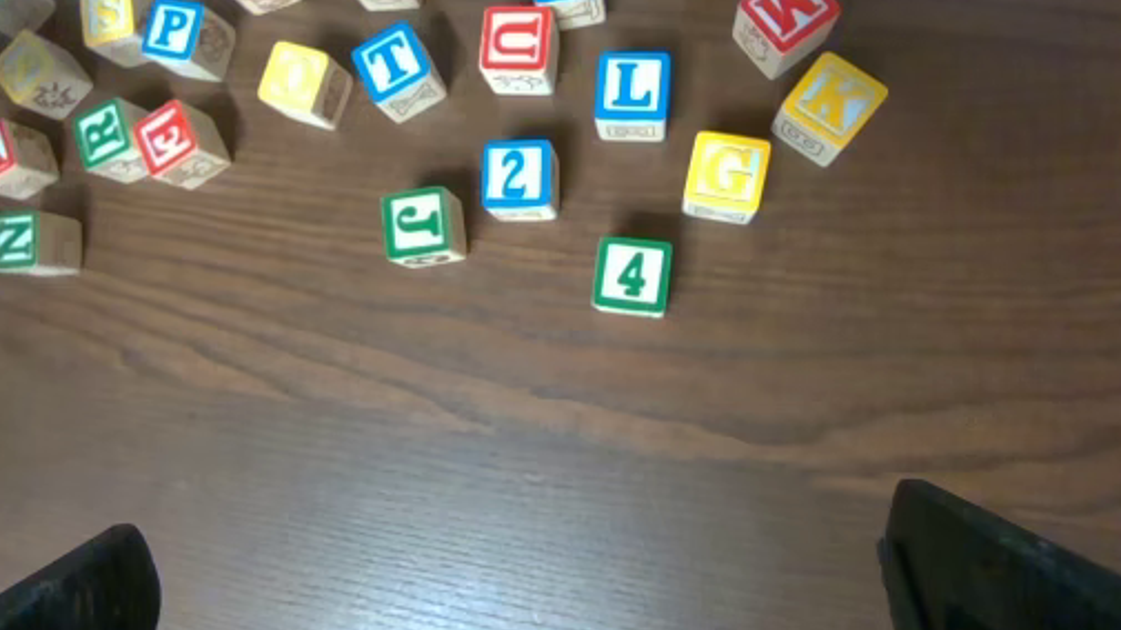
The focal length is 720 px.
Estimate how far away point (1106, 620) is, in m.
0.061
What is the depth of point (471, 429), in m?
0.341
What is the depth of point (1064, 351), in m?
0.292
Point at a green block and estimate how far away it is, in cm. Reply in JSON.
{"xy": [631, 260], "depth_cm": 30.2}
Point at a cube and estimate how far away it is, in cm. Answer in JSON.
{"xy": [425, 234], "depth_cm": 32.2}
